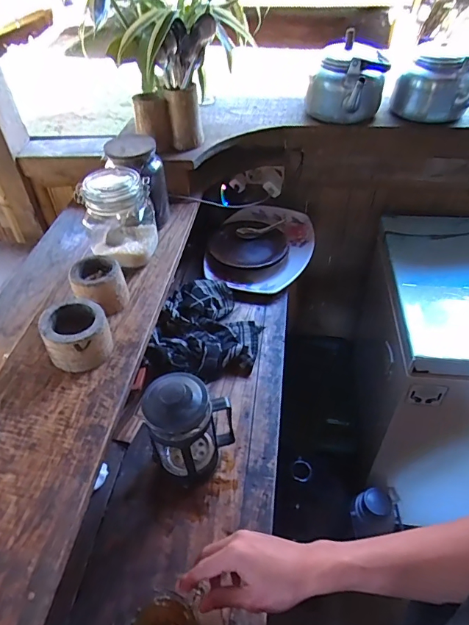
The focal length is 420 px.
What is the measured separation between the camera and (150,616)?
50.2 centimetres

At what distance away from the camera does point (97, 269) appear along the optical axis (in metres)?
0.69

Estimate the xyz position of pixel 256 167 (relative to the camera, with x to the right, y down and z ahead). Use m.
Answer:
(0.057, -0.371, 1.087)

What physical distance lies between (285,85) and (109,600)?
1.07 metres

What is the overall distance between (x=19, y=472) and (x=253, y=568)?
0.29 meters

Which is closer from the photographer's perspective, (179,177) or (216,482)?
(216,482)

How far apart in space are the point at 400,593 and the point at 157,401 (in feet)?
1.10

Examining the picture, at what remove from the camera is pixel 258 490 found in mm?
630

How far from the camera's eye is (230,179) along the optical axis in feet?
3.61

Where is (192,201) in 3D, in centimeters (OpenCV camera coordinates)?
(-9.4, -24.5, 94.2)

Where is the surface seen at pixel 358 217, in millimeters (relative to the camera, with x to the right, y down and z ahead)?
(371, -285, 1273)

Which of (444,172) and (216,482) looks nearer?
(216,482)

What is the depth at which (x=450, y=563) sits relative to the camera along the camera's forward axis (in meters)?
0.42

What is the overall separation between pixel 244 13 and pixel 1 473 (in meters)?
0.96

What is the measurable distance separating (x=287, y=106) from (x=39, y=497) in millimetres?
998

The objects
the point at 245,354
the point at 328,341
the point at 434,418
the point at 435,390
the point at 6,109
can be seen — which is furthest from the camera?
the point at 328,341

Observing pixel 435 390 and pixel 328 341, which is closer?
pixel 435 390

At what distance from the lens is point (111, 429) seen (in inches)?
21.71

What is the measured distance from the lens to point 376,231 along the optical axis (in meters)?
1.33

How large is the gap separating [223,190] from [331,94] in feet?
1.10

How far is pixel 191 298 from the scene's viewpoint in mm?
857

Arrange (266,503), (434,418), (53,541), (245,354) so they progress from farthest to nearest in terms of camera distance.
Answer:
(434,418)
(245,354)
(266,503)
(53,541)

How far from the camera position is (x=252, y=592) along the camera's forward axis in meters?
0.45
